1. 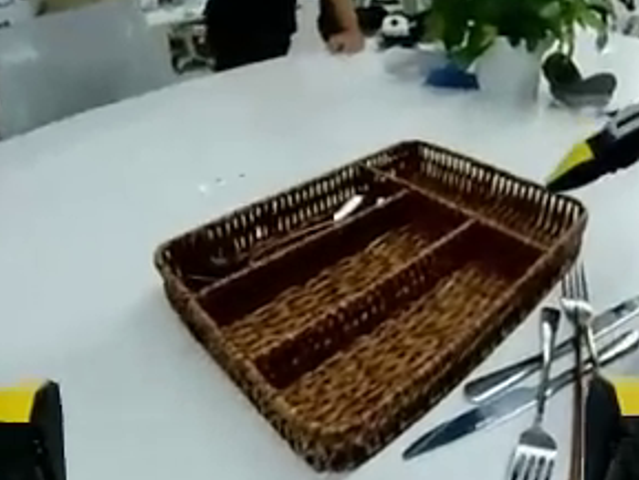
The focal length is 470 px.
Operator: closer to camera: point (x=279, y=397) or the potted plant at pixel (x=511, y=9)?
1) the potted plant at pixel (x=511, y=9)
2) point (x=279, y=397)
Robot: 2) point (x=279, y=397)
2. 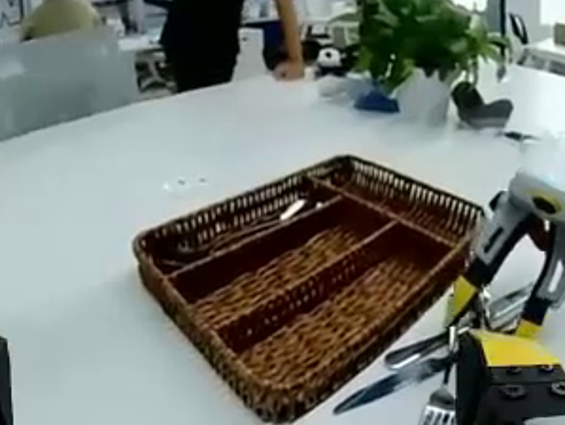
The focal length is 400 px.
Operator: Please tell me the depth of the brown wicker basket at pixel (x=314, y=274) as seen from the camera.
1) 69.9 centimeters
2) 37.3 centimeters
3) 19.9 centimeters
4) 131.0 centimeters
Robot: 2) 37.3 centimeters
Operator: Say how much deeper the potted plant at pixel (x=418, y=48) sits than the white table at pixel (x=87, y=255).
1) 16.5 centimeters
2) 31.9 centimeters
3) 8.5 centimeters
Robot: 2) 31.9 centimeters
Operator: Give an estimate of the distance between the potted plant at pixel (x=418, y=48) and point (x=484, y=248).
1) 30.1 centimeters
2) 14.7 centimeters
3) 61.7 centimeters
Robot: 3) 61.7 centimeters
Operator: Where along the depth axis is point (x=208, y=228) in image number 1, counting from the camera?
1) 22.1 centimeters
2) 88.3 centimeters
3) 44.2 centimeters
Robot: 3) 44.2 centimeters
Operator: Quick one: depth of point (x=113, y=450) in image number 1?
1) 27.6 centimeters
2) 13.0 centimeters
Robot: 1) 27.6 centimeters
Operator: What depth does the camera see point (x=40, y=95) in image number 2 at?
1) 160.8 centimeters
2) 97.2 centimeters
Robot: 2) 97.2 centimeters
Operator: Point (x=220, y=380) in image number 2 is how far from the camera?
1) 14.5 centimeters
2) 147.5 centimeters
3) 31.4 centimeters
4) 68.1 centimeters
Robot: 3) 31.4 centimeters
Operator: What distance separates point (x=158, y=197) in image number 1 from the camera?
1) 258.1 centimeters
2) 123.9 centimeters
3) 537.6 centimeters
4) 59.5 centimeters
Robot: 4) 59.5 centimeters
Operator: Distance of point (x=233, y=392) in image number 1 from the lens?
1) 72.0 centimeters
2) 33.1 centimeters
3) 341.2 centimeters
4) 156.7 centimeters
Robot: 2) 33.1 centimeters
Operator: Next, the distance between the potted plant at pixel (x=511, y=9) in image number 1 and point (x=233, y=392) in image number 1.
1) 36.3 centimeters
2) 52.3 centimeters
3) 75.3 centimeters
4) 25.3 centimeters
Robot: 3) 75.3 centimeters
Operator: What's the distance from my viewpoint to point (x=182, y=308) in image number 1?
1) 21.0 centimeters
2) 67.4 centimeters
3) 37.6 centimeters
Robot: 3) 37.6 centimeters
